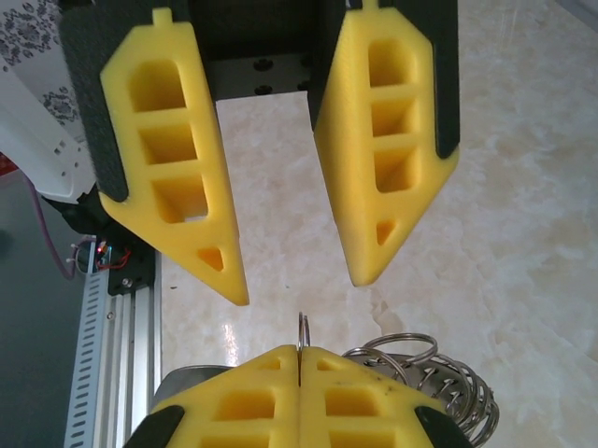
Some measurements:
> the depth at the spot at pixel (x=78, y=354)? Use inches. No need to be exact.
19 in.
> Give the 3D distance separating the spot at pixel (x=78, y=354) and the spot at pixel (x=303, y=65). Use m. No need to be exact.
0.53 m.
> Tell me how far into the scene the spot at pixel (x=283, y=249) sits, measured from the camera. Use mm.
488 mm.
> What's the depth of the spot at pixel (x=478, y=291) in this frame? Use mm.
392 mm.
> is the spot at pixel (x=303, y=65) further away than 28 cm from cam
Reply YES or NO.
NO.
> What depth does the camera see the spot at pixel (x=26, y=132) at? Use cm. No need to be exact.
36 cm.
